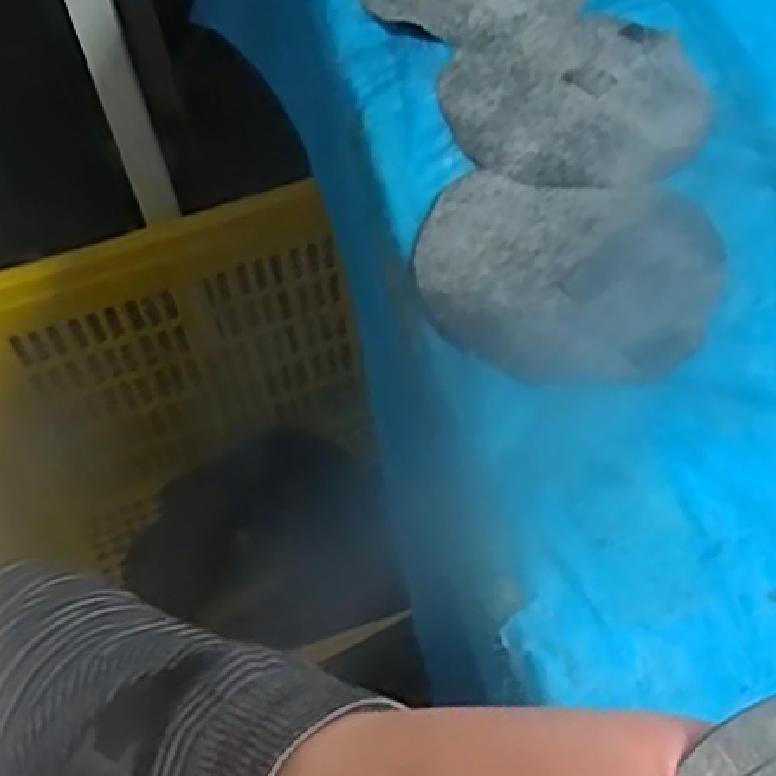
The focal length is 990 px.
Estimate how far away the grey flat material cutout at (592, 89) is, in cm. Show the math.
Opposite edges: (437, 99), (712, 99)
Physical size ≈ 15.7 cm
Size in pixels = 712 - 437 = 275 px
Distance = focal length × physical size / size in pixels = 990 × 15.7 / 275 = 56.5 cm
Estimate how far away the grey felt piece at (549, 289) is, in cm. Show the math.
Opposite edges: (411, 262), (720, 293)
Physical size ≈ 15.4 cm
Size in pixels = √((720 - 411)² + (293 - 262)²) = 311 px
Distance = focal length × physical size / size in pixels = 990 × 15.4 / 311 = 49.0 cm
